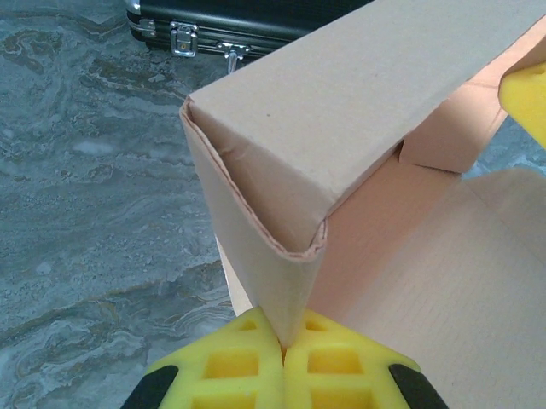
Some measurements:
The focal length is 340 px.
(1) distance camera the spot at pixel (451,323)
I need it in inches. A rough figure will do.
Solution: about 6 inches
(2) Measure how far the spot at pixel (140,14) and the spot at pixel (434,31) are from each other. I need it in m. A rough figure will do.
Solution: about 0.30 meters
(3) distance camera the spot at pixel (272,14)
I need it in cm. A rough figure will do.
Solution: about 32 centimeters
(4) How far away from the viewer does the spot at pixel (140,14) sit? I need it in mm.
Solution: about 300 millimeters
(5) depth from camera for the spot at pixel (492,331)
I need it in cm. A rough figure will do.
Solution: about 14 centimeters
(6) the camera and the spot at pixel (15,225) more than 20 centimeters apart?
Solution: yes
